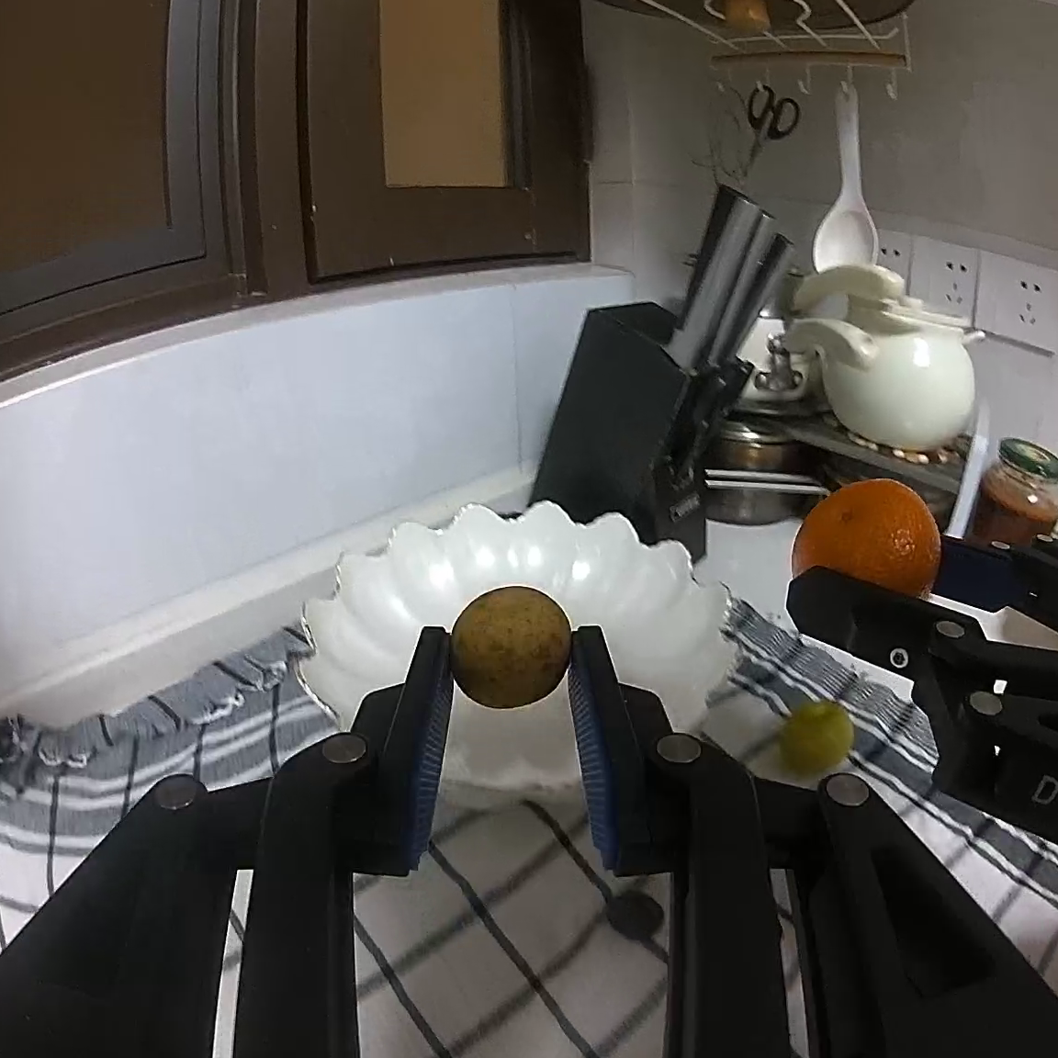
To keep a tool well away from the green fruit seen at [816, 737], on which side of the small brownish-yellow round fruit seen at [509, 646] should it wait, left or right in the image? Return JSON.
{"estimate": "left"}
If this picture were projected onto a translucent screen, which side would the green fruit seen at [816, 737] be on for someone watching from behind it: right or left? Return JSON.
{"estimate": "left"}
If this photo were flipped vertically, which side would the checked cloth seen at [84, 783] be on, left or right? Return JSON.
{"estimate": "left"}
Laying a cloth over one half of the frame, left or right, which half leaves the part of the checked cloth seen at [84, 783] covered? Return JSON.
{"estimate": "left"}
